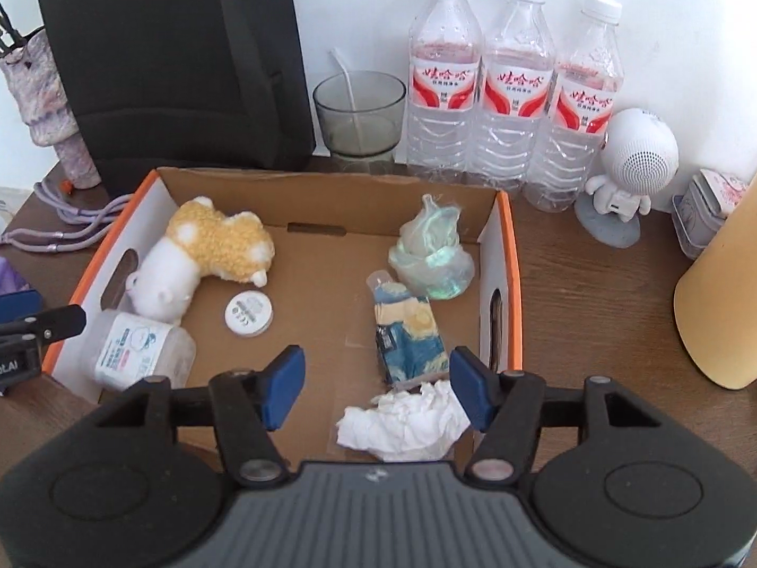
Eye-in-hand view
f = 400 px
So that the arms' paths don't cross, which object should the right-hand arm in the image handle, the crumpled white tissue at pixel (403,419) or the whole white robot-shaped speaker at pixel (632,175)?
the whole white robot-shaped speaker
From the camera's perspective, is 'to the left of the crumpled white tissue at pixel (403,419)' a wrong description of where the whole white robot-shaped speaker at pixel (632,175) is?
yes
